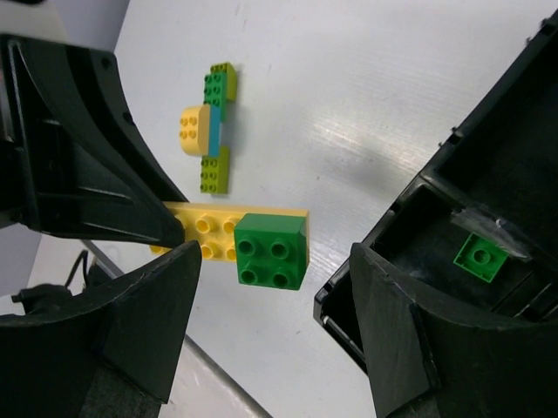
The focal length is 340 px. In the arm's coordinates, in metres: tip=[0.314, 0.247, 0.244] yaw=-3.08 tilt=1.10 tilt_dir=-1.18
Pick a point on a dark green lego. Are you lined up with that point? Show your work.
Dark green lego: pixel (272, 249)
Where the gripper would land if it went straight down: (286, 249)
Offset right in the picture: about -0.006 m
Offset up in the picture: about 0.000 m
Picture right, in the arm's axes = (cos(yaw), sin(yaw)) = (cos(-3.08), sin(-3.08)) = (-0.998, -0.062)
Picture up, in the arm's axes = (-sin(yaw), cos(yaw)) = (0.062, -0.998)
Move = offset right * picture right + offset up * picture up = -0.006 * (-0.998, -0.062) + 0.000 * (0.062, -0.998) = (0.006, 0.000) m
Goal = tip + move = (0.314, 0.247) + (0.006, 0.000) = (0.320, 0.247) m
Distance to move = sqrt(0.006^2 + 0.000^2) = 0.006 m
Lined up (within 0.02 m)? 0.006 < 0.02, so yes
